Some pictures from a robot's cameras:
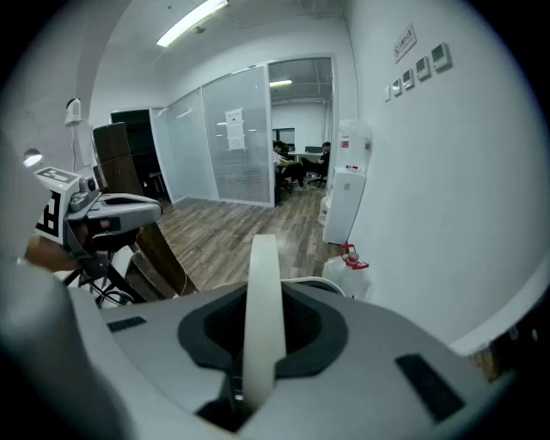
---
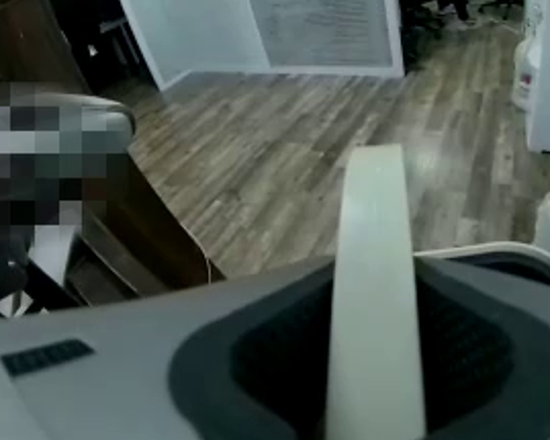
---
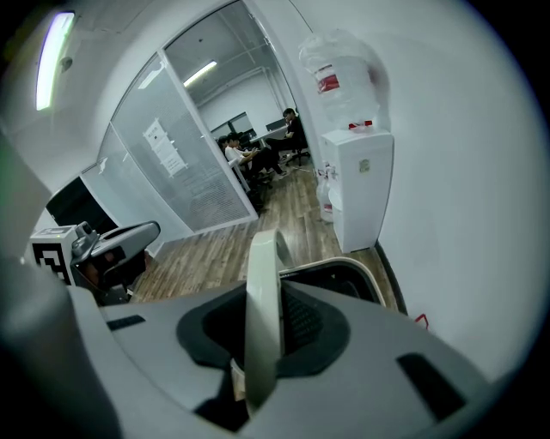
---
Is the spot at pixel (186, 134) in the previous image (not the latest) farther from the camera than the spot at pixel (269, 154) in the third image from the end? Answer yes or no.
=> Yes.
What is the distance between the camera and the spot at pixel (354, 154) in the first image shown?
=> 0.92 meters.
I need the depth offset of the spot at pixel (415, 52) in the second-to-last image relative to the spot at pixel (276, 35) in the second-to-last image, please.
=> -0.35 meters.
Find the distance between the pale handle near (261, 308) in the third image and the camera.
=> 0.09 meters.
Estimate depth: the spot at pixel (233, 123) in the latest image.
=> 3.94 meters.
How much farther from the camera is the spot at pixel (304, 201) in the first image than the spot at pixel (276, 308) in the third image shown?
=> 2.45 meters.
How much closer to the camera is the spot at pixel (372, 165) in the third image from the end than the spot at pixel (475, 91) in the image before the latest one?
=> 0.71 meters.
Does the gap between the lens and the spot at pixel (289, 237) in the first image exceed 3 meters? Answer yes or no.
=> No.
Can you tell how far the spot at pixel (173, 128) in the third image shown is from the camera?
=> 1.01 meters.
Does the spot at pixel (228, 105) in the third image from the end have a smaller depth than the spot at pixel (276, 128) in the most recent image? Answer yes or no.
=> Yes.
